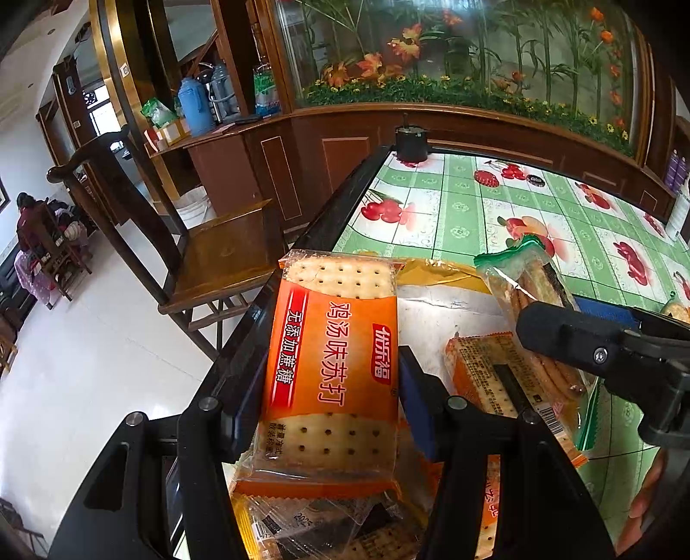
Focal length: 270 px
What's the distance to the dark lid at column 535, row 180 from the camera position? Report lengths in centimetres. Return JSON. -> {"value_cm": 33.5}
What's the distance to the yellow-rimmed bag at column 436, row 275 from the camera position? Report lengths in centimetres. Return JSON. -> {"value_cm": 19.3}
What's the distance to the small red lid at column 486, row 178 from the camera position? Report lengths in centimetres. Return JSON. -> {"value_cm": 34.3}
What's the distance to the wooden chair at column 207, row 254 from the camera position? Report lengths in centimetres. Return JSON. -> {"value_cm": 79.6}
What's the distance to pixel column 186, row 102 from the camera position? Report lengths in centimetres. Return JSON. -> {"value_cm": 100.6}
What's the distance to the black pot at column 411, row 142 from the camera position? Report lengths in centimetres. Return JSON. -> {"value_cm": 39.4}
How far off is pixel column 272, row 296 from whoever took this picture? Report lengths in centimetres. Return JSON. -> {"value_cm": 24.9}
Compare the depth of pixel column 138, row 240 and pixel column 192, row 129; which is closer to the camera? Return JSON. -> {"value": "pixel column 192, row 129"}
